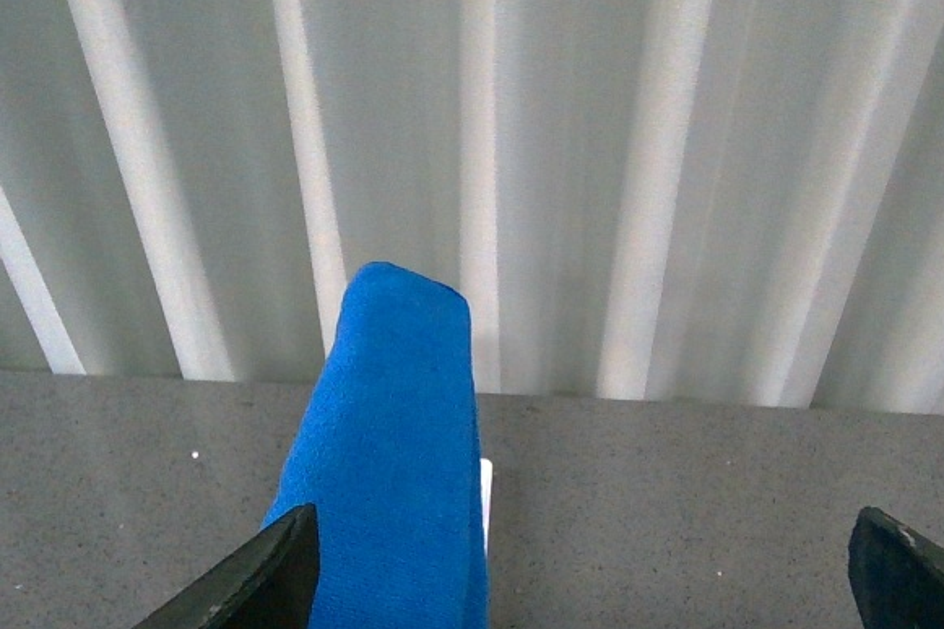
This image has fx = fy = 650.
Query: Find the distance between the blue towel at pixel 384,455 and the camera.
Result: About 30.4 centimetres.
Query: L/R offset to the blue towel at pixel 384,455 from the tips?
Result: 7.2 centimetres left.
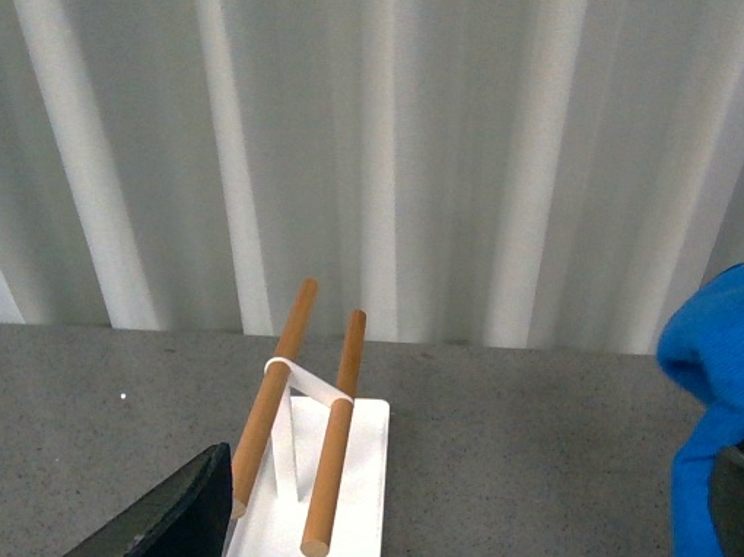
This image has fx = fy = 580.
Query: Find the distance between the blue towel at pixel 741,346 and the camera.
Result: About 24.4 centimetres.
Query: L/R offset to the blue towel at pixel 741,346 from the tips?
Result: 13.0 centimetres right.
